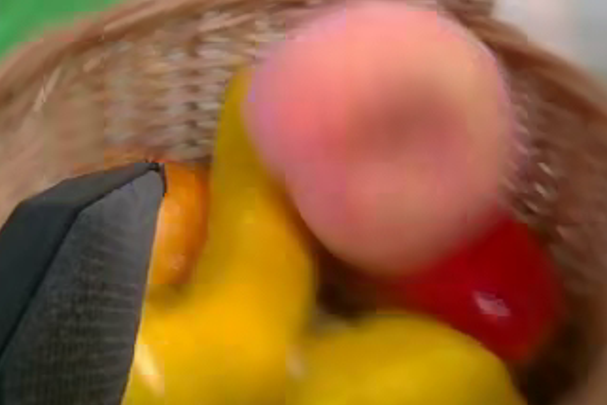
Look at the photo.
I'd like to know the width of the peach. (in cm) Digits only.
6.7
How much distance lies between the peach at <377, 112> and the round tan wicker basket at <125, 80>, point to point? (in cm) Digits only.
10.8
